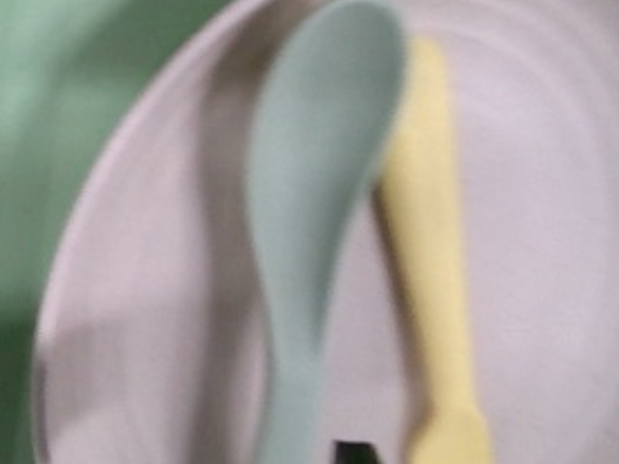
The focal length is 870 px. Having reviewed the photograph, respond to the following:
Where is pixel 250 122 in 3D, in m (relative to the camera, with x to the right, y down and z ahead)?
(-0.013, -0.024, 0.190)

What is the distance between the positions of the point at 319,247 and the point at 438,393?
72mm

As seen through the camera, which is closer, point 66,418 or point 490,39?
point 66,418

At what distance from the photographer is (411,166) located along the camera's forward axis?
214mm

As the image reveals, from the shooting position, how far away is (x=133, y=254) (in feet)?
0.61

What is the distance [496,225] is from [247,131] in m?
0.09

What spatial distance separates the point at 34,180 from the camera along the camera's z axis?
177 millimetres

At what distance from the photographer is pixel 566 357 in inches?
10.65

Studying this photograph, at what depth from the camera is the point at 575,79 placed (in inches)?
9.22

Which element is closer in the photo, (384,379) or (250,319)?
(250,319)

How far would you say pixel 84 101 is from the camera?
178 millimetres

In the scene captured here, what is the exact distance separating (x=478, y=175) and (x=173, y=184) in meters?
0.09

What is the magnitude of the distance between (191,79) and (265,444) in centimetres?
9.1

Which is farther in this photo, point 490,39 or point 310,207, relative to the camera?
point 490,39

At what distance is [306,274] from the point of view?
196 millimetres

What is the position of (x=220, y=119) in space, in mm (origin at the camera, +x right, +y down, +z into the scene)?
(-20, -25, 189)

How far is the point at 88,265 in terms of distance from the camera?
172mm

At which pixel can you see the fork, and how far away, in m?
[433,276], 0.229 m
